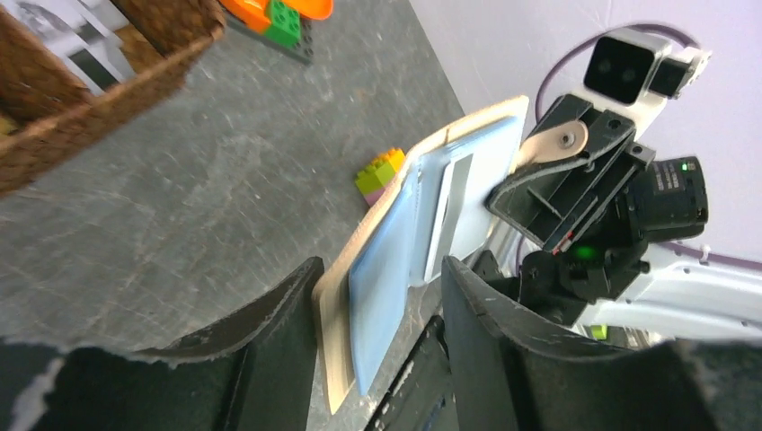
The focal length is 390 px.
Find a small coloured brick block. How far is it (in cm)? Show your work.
Location: (374, 177)
Endpoints: (357, 185), (392, 168)
Size in pixels = sqrt((392 - 357)**2 + (185 - 168)**2) = 39 px
True size ~ 4.3 cm
Distance from the camera = focal length * true size / size in pixels = 390 * 4.3 / 39 = 43.0 cm
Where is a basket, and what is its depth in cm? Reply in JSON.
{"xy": [65, 118], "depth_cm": 17.2}
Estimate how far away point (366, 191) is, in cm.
42.2
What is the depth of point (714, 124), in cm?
55.8
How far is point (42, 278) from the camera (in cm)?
21.1
